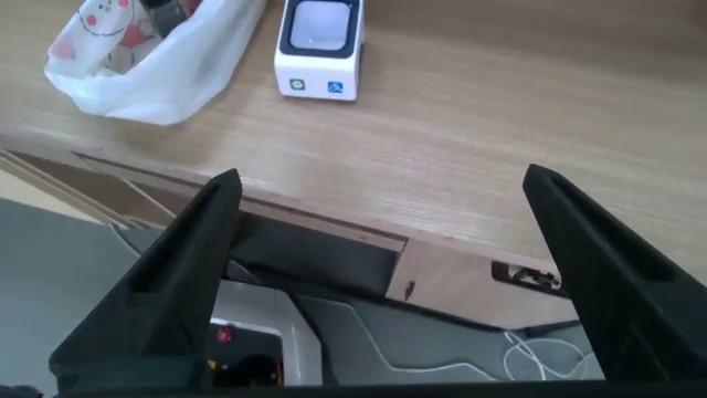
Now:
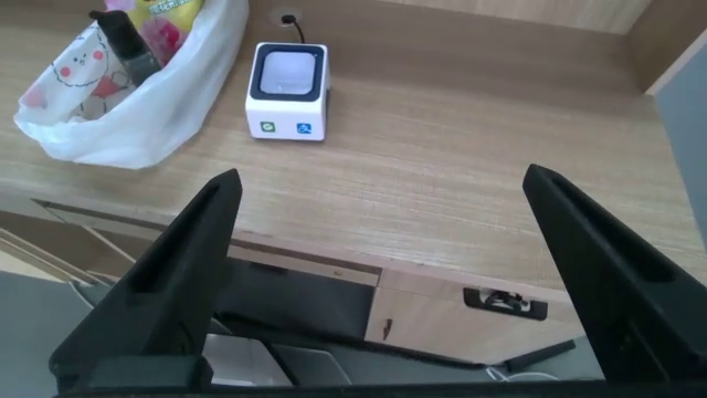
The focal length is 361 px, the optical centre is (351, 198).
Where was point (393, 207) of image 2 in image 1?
[425, 175]
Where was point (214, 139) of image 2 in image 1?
[242, 96]
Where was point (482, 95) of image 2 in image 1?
[531, 54]
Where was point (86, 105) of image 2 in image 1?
[114, 56]
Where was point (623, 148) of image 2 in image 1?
[690, 120]
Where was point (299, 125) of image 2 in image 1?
[330, 83]
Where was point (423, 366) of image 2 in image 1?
[442, 325]
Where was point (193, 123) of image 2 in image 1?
[221, 78]
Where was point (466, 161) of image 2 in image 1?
[507, 129]
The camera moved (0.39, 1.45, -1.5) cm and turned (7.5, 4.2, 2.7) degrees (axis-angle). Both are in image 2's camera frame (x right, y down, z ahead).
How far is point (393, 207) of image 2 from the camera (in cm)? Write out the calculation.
Match in image 1: (425, 175)
Lens distortion: small
Corrected for the turn = (425, 175) rotated by (-7.5, -4.2, -2.7) degrees = (398, 220)
Parallax in y = 220 - 207 = 13 px
Pixels from centre = 220 - 198 = 22 px
Depth = (focal length × move down - pixels from centre × move ahead) / parallax = (361 × 1.45 - 22 × (-1.5)) / 13 = (523.45 - (-33)) / 13 = 556.45 / 13 = 42.8 cm
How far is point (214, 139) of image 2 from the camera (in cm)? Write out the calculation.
Match in image 1: (242, 96)
Lens distortion: small
Corrected for the turn = (242, 96) rotated by (-7.5, -4.2, -2.7) degrees = (212, 149)
Parallax in y = 149 - 139 = 10 px
Pixels from centre = 149 - 198 = -49 px
Depth = (focal length × move down - pixels from centre × move ahead) / parallax = (361 × 1.45 - (-49) × (-1.5)) / 10 = (523.45 - 73.5) / 10 = 449.95 / 10 = 45.0 cm
